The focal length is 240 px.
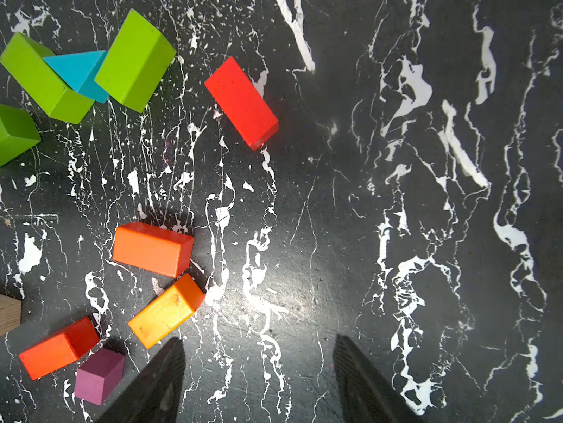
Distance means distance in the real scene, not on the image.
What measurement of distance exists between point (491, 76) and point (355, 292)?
19.5 cm

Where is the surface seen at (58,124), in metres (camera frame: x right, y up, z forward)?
(-0.219, 0.080, 0.214)

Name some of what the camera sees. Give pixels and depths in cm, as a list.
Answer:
- orange brick (166, 311): 20.0 cm
- purple cube (99, 375): 21.1 cm

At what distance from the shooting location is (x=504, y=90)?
0.20 m

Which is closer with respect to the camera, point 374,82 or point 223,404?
point 374,82

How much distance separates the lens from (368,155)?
0.21 metres

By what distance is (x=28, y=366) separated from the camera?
0.21 m

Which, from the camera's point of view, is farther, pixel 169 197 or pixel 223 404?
pixel 223 404

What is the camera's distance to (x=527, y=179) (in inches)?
8.19

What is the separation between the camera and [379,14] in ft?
0.65

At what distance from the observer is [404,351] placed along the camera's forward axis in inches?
8.98

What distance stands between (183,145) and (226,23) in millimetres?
104

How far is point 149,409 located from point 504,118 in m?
0.28

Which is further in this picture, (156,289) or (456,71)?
(156,289)

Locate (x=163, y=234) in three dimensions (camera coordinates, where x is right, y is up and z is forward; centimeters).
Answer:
(-10.7, -1.9, 20.5)

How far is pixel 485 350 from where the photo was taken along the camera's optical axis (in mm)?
226

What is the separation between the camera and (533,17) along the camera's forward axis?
7.67 inches

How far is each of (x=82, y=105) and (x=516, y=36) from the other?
361mm
